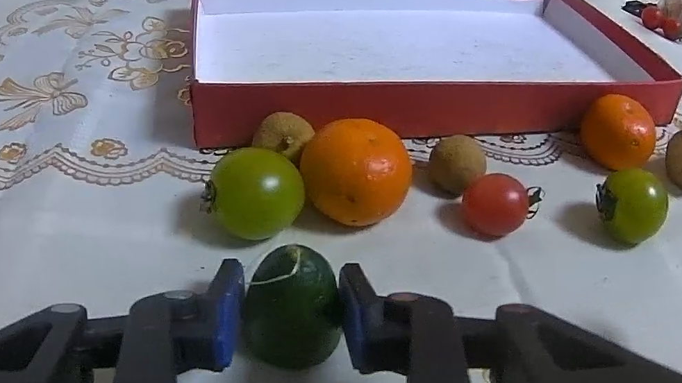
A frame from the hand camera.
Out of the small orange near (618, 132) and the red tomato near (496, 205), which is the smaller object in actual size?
red tomato
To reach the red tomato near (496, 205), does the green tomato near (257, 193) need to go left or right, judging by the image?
right
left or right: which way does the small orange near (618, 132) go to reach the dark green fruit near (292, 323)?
left
